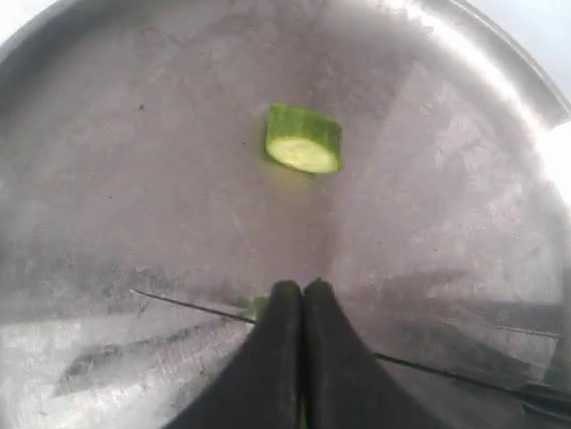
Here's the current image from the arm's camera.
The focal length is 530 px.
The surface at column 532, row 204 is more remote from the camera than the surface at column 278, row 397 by 13 cm.
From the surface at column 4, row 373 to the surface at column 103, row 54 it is 10 cm.
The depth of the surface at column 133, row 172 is 17 cm.
